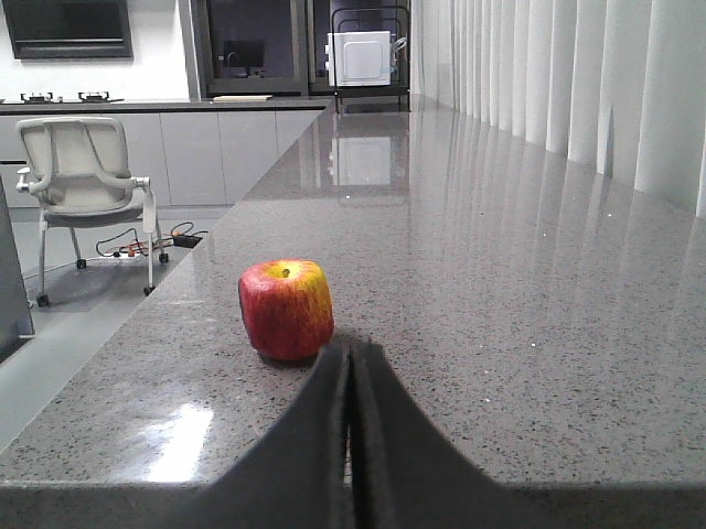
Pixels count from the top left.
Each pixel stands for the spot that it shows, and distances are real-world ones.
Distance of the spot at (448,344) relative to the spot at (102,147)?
254.6 centimeters
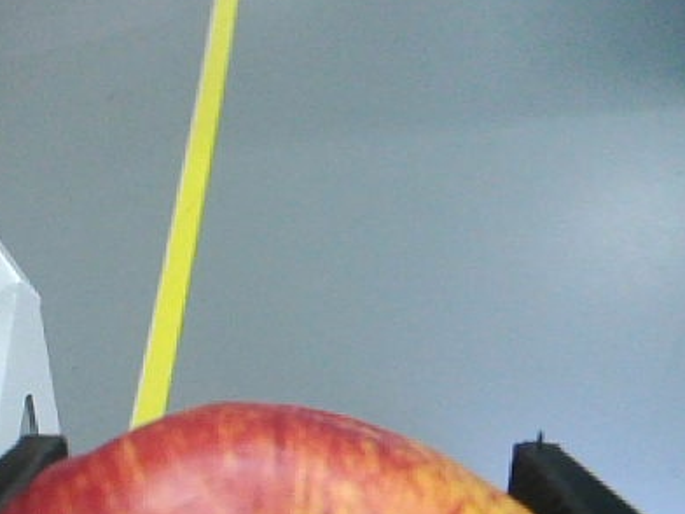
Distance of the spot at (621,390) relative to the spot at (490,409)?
17.3 centimeters
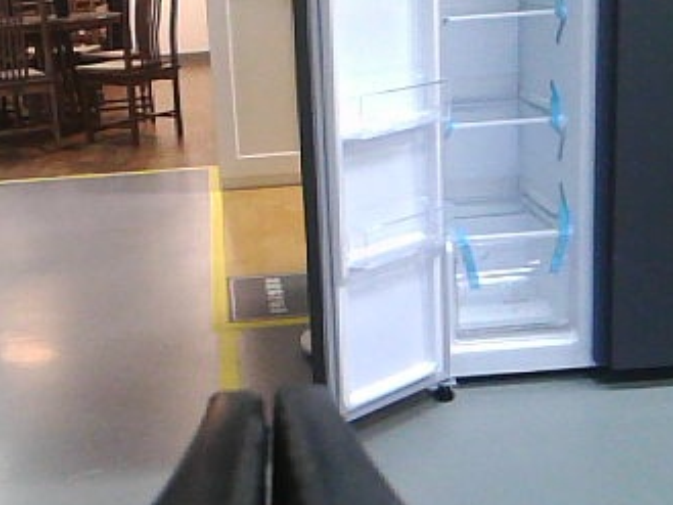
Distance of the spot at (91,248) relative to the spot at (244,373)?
144.7 centimeters
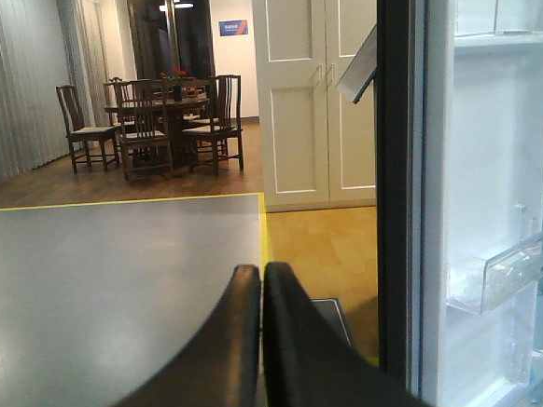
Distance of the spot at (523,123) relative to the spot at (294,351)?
84.6 centimeters
